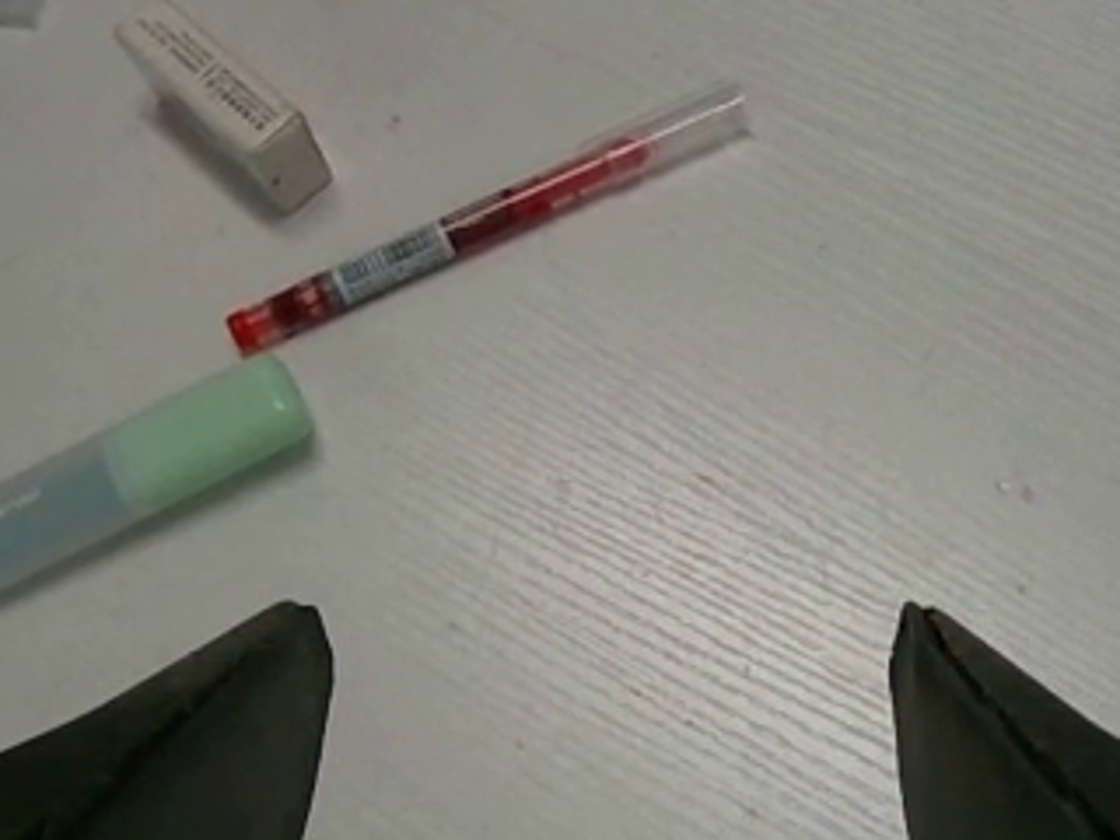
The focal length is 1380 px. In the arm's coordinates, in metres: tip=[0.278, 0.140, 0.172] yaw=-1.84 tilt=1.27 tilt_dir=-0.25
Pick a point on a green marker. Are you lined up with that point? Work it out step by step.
Green marker: pixel (239, 418)
Going straight down, the gripper lands at: (676, 836)
Offset right in the image: about -0.101 m
Offset up in the image: about 0.091 m
Image right, in the arm's axes = (cos(yaw), sin(yaw)) = (cos(-1.84), sin(-1.84)) = (-0.266, -0.964)
Image up, in the arm's axes = (-sin(yaw), cos(yaw)) = (0.964, -0.266)
Move = offset right * image right + offset up * image up = -0.101 * (-0.266, -0.964) + 0.091 * (0.964, -0.266) = (0.115, 0.073) m
Goal = tip + move = (0.278, 0.140) + (0.115, 0.073) = (0.393, 0.213) m
Distance to move = sqrt(0.115^2 + 0.073^2) = 0.136 m
Lined up (within 0.02 m)? 0.136 >= 0.02, so no
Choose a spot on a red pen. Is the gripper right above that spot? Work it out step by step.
Red pen: pixel (708, 120)
Going straight down, the gripper lands at: (676, 836)
Offset right in the image: about 0.007 m
Offset up in the image: about 0.176 m
Image right, in the arm's axes = (cos(yaw), sin(yaw)) = (cos(-1.84), sin(-1.84)) = (-0.266, -0.964)
Image up, in the arm's axes = (-sin(yaw), cos(yaw)) = (0.964, -0.266)
Move = offset right * image right + offset up * image up = 0.007 * (-0.266, -0.964) + 0.176 * (0.964, -0.266) = (0.168, -0.054) m
Goal = tip + move = (0.278, 0.140) + (0.168, -0.054) = (0.446, 0.086) m
Distance to move = sqrt(0.168^2 + (-0.054)^2) = 0.176 m
Lined up (within 0.02 m)? 0.176 >= 0.02, so no
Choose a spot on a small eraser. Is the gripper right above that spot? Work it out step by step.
Small eraser: pixel (225, 99)
Going straight down, the gripper lands at: (676, 836)
Offset right in the image: about -0.109 m
Offset up in the image: about 0.168 m
Image right, in the arm's axes = (cos(yaw), sin(yaw)) = (cos(-1.84), sin(-1.84)) = (-0.266, -0.964)
Image up, in the arm's axes = (-sin(yaw), cos(yaw)) = (0.964, -0.266)
Move = offset right * image right + offset up * image up = -0.109 * (-0.266, -0.964) + 0.168 * (0.964, -0.266) = (0.191, 0.060) m
Goal = tip + move = (0.278, 0.140) + (0.191, 0.060) = (0.469, 0.200) m
Distance to move = sqrt(0.191^2 + 0.060^2) = 0.200 m
Lined up (within 0.02 m)? 0.200 >= 0.02, so no
